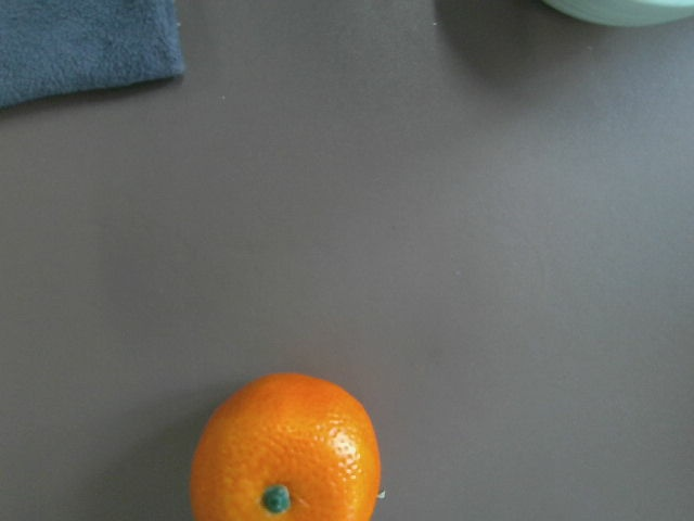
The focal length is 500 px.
From this vantage point, how far off is point 378,409, in inches? Just the number.
8.9

Can you measure point 60,479 to point 185,129, in inches? Just the number.
6.5

I'd like the distance from the camera to point 59,445. (in inches) Just the number.
8.7

Find the distance between point 126,431 and point 576,278. (in inches) Just the number.
8.4

How far off is point 185,129 from whoever took this picture, in inches? Just the number.
8.9

How far away does point 126,431 sit from the point where this was shot, in inches? Just the number.
8.7

What's the depth of point 449,309 in this frame, in inches? Just the number.
9.0

